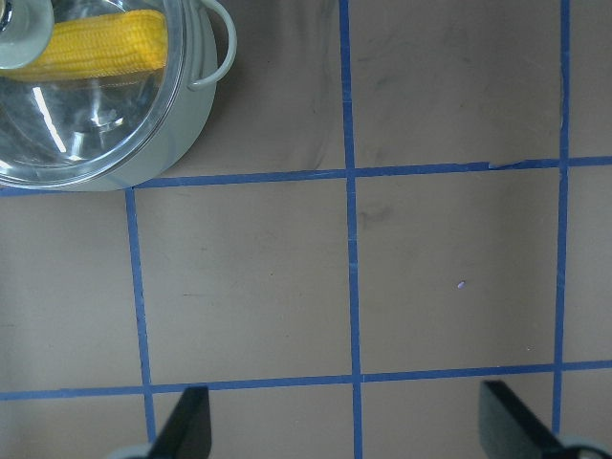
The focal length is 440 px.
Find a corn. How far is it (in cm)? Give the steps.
Location: (97, 43)
Edges: (79, 19), (86, 78)
Apparent size = √((86 − 79)² + (78 − 19)²) = 59 px
Actual size ≈ 5.0 cm
Distance = focal length × actual size ÷ apparent size = 440 × 5.0 ÷ 59 = 37.3 cm
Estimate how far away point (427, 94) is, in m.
0.475
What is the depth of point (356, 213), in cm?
49.1
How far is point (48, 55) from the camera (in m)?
0.391
